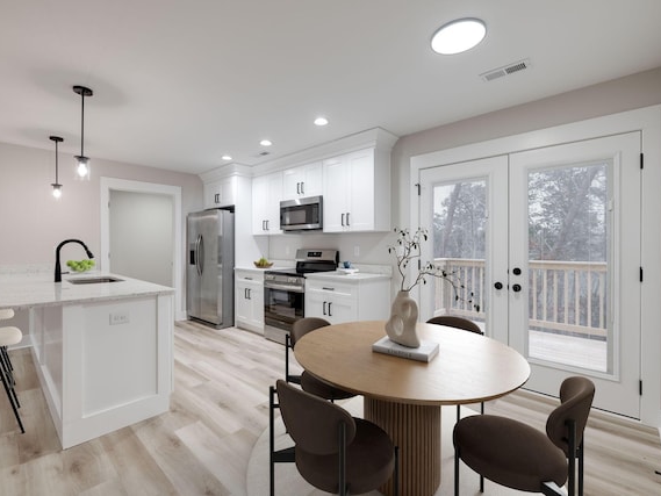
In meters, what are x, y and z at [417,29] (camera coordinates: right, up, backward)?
(0.49, 1.25, -1.90)

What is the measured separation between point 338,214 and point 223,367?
2.11m

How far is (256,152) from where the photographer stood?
14.3ft

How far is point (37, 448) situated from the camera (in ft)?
6.52

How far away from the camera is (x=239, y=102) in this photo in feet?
9.30

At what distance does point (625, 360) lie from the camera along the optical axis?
2446 millimetres

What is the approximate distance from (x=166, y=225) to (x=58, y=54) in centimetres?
500

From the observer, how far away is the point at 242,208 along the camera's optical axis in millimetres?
5066

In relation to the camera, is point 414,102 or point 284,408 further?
point 414,102

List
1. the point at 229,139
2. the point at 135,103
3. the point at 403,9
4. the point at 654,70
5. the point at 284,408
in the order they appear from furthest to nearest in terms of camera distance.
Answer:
the point at 229,139 → the point at 135,103 → the point at 654,70 → the point at 403,9 → the point at 284,408

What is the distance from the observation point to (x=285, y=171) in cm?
464

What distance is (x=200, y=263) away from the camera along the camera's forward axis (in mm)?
5182

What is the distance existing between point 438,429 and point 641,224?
2.06 meters

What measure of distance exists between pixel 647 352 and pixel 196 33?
3591 millimetres

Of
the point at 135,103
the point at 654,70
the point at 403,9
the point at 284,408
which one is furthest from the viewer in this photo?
the point at 135,103

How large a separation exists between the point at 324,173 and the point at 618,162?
2.74m

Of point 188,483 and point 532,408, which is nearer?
point 188,483

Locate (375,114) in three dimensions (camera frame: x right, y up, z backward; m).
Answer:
(0.42, 1.25, -3.11)

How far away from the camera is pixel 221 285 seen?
490cm

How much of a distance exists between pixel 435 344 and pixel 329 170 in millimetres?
2850

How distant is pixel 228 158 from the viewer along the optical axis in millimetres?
4619

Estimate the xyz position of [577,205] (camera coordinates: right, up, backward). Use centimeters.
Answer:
(195, 34, -266)

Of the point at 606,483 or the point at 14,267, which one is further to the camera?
the point at 14,267
